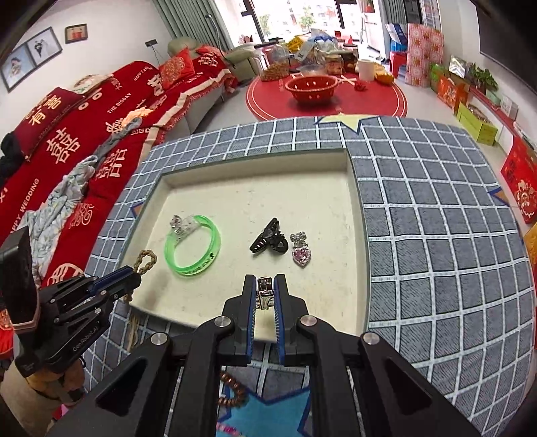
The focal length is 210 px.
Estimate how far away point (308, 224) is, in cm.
22.0
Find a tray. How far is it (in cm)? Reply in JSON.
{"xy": [310, 190], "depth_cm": 24.4}
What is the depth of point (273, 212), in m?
0.240
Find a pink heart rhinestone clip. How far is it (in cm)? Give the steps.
Position in the image: (301, 251)
Endpoints: (299, 232), (303, 267)
Span in pixels = √((303 − 299)² + (267 − 232)²) = 35 px
Real span ≈ 3.5 cm
Distance from the camera = focal length × real span ÷ span in pixels = 210 × 3.5 ÷ 35 = 21.0 cm
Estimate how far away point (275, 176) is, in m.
0.272
